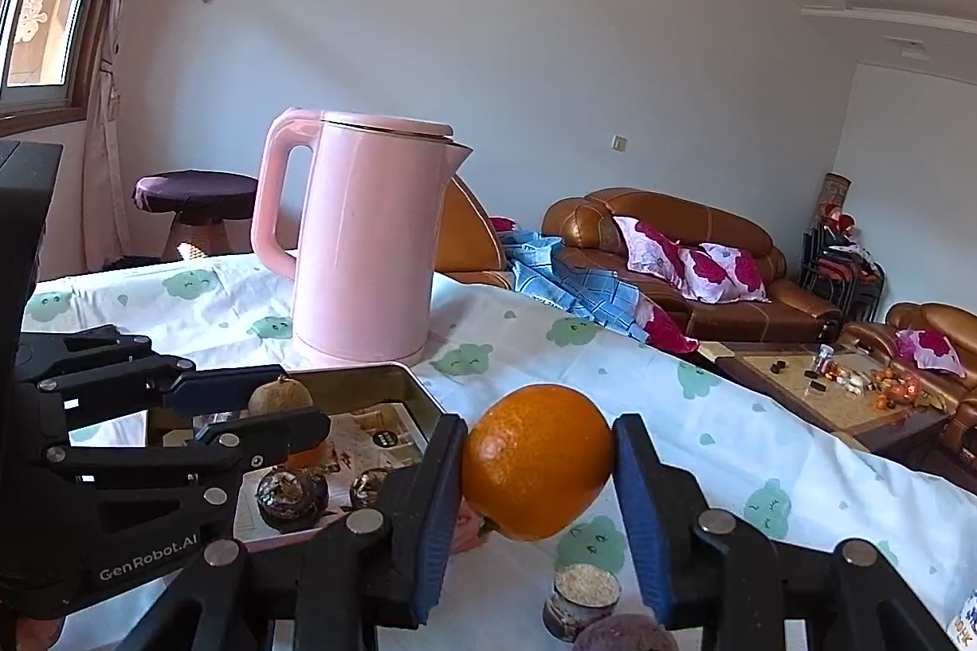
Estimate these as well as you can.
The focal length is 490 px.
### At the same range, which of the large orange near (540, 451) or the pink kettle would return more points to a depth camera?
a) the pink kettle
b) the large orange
a) the pink kettle

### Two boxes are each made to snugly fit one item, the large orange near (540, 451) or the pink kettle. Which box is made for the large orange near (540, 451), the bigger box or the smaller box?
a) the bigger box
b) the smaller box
b) the smaller box

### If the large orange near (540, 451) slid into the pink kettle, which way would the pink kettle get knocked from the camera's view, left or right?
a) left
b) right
a) left

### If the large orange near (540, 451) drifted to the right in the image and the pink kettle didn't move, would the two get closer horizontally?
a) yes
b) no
b) no

